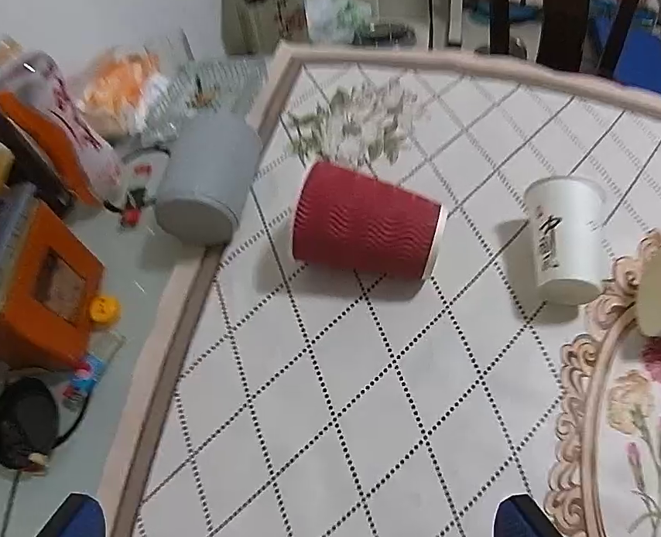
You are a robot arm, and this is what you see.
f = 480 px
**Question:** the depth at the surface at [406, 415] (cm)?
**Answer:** Approx. 33.8 centimetres.

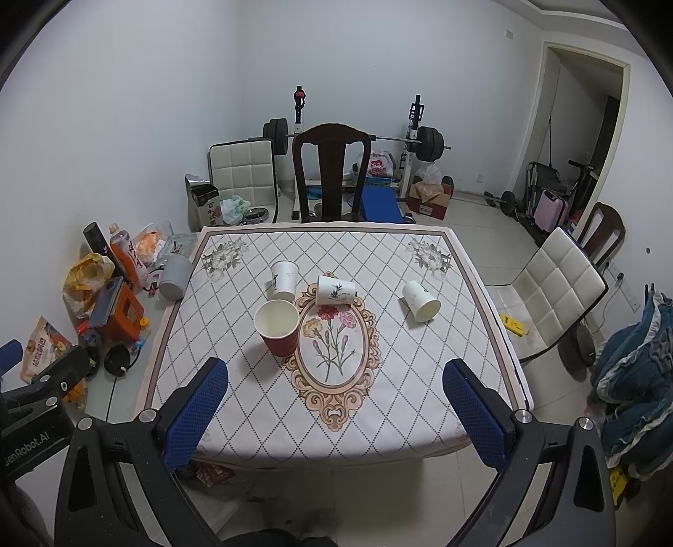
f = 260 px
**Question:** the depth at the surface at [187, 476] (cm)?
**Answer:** Approx. 53.3 centimetres.

